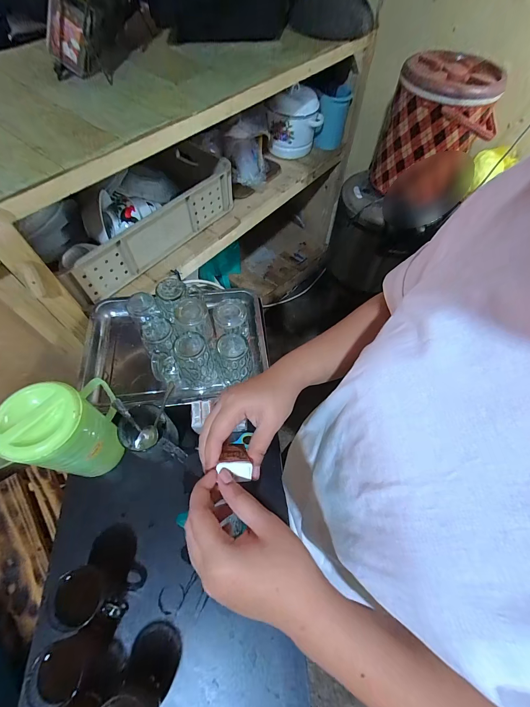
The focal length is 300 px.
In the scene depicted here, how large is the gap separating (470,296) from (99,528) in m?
0.634

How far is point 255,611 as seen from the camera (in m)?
0.226

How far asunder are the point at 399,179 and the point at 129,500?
44.47 inches

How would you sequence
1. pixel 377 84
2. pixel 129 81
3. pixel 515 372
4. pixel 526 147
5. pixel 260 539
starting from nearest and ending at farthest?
pixel 515 372, pixel 260 539, pixel 129 81, pixel 526 147, pixel 377 84

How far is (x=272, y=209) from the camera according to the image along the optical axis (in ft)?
3.514

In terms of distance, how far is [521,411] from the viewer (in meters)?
0.164

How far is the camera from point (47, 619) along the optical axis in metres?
0.386

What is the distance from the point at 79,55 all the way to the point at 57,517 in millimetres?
965

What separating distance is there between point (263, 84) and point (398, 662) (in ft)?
3.400

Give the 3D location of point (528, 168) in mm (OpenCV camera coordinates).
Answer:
(165, -116, 187)

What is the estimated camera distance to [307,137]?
3.689 ft

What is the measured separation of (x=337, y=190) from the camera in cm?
144.2

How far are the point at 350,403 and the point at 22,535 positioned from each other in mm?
721

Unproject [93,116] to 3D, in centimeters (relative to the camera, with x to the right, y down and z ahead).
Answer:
(-36.0, -49.8, 62.8)

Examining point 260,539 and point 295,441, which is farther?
point 295,441

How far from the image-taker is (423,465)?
19.8cm

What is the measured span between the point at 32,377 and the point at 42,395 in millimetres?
375

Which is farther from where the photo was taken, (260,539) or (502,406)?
(260,539)

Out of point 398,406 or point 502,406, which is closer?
point 502,406

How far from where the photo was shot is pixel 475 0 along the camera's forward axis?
0.869 m

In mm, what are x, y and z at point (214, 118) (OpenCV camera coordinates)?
(-115, -530, 675)

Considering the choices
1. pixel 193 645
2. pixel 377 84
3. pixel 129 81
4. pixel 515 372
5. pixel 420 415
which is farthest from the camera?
pixel 377 84

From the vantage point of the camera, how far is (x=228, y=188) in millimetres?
924
